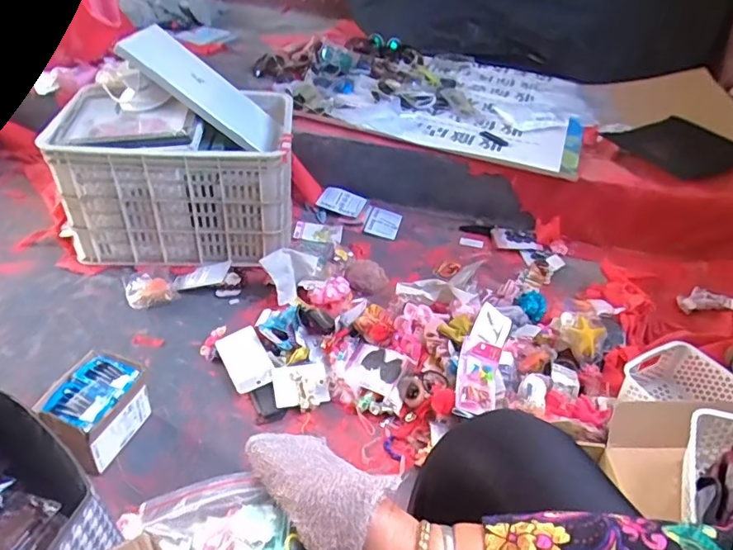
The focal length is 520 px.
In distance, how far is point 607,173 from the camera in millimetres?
1443

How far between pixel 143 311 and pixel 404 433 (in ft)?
2.069

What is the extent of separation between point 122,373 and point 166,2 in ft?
7.136

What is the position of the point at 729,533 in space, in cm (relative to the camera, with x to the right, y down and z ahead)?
(21.3, 15.2, 30.7)

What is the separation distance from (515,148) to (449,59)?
873mm

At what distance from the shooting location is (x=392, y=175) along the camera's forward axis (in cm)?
155.7

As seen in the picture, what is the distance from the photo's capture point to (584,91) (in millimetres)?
1959

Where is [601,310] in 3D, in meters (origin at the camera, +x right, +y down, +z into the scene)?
(0.542, 0.081, 1.208)

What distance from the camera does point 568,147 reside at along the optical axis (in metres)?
1.599

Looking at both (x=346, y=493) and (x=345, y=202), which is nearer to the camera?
(x=346, y=493)

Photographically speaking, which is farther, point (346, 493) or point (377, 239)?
point (377, 239)

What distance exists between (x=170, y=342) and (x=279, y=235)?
0.361 meters

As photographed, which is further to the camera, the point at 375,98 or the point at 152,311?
the point at 375,98

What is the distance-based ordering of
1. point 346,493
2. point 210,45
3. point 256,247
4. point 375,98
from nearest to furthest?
1. point 346,493
2. point 256,247
3. point 375,98
4. point 210,45

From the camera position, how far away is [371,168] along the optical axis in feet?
5.123

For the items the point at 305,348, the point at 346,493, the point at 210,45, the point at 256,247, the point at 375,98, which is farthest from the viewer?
the point at 210,45

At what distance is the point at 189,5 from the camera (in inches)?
96.69

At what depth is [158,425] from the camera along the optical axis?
925mm

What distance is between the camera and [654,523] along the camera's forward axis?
319 millimetres

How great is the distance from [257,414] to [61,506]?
1.089 feet

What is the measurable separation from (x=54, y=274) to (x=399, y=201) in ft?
3.085

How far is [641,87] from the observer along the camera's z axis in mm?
1829

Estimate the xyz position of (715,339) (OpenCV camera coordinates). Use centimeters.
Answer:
(77.3, 14.4, 116.1)
